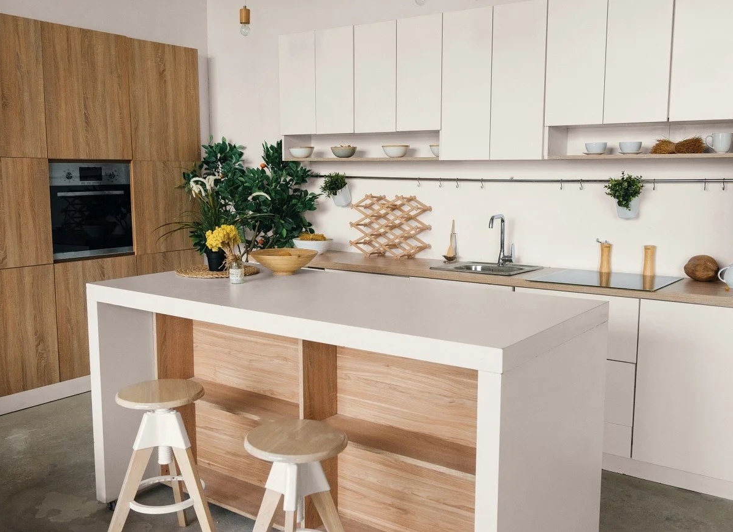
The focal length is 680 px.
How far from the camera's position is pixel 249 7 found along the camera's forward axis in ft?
17.7

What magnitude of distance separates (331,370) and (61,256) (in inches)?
106

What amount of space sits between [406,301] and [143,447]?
3.62 feet

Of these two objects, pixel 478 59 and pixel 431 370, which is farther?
pixel 478 59

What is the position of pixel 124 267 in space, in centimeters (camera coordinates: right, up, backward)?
(-173, -1, -488)

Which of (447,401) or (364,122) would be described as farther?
(364,122)

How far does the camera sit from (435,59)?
4118mm

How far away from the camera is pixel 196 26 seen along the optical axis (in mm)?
5532

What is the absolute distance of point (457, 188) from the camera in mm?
4500

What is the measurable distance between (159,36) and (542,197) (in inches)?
125

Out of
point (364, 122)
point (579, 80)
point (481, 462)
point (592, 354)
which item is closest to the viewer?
point (481, 462)

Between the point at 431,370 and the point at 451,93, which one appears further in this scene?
the point at 451,93

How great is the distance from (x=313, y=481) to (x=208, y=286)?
1077 mm

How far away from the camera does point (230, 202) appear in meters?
5.27

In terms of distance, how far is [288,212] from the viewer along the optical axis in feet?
16.5

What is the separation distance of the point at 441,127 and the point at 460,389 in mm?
2173

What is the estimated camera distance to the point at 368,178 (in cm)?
490

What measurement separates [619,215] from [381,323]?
222 cm

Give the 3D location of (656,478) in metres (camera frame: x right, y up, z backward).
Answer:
(1.41, -1.03, -3.32)

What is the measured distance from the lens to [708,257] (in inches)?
140

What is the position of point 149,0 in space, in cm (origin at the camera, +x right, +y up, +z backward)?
(-163, 200, -516)

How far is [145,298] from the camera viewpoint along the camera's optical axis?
2.73 m

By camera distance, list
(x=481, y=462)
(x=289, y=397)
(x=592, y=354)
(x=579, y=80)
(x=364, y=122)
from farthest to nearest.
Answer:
1. (x=364, y=122)
2. (x=579, y=80)
3. (x=289, y=397)
4. (x=592, y=354)
5. (x=481, y=462)
